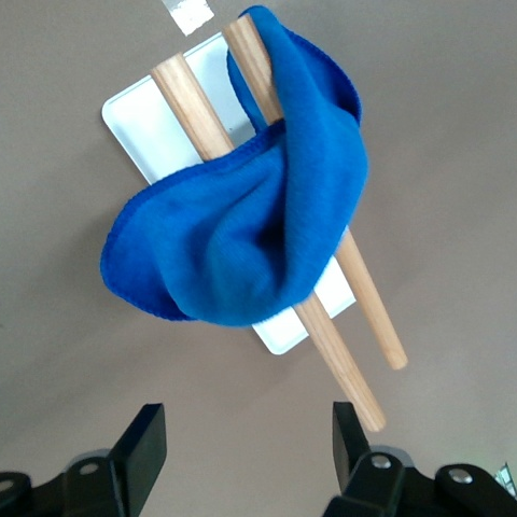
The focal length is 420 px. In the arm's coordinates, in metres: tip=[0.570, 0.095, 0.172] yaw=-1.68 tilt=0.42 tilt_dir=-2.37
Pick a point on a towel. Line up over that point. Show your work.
Towel: at (227, 241)
Where the gripper would land: (186, 270)
Offset right in the picture ≈ 0.001 m
Offset up in the picture ≈ 0.067 m
Picture right, in the arm's axes = (cos(yaw), sin(yaw)) = (cos(-1.68), sin(-1.68)) = (-0.109, -0.994)
Picture up, in the arm's axes = (-sin(yaw), cos(yaw)) = (0.994, -0.109)
Move = offset right × picture right + offset up × picture up = 0.001 × (-0.109, -0.994) + 0.067 × (0.994, -0.109) = (0.066, -0.008) m
Goal = tip + move = (0.570, 0.095) + (0.066, -0.008) = (0.636, 0.087) m
Distance to move = √(0.066² + (-0.008)²) = 0.066 m
Already lined up (within 0.02 m)? 0.066 ≥ 0.02, so no
